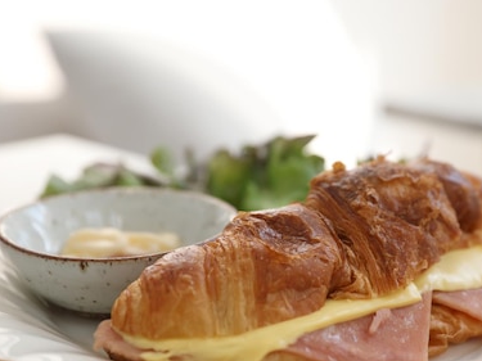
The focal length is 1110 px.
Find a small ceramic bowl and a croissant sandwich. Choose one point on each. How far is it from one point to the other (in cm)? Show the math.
Small ceramic bowl: pixel (100, 208), depth ~ 47.3 cm
Croissant sandwich: pixel (334, 281), depth ~ 36.9 cm
Difference across the image ~ 10.4 cm
Depth difference = 47.3 - 36.9 = 10.4 cm
Straight-line distance = sqrt(difference across the image**2 + depth difference**2) = sqrt(10.4**2 + 10.4**2) = 14.7 cm
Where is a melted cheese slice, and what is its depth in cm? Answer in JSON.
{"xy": [438, 275], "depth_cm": 39.5}
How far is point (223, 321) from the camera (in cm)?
34.9
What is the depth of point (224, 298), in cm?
35.1
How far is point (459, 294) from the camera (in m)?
0.40
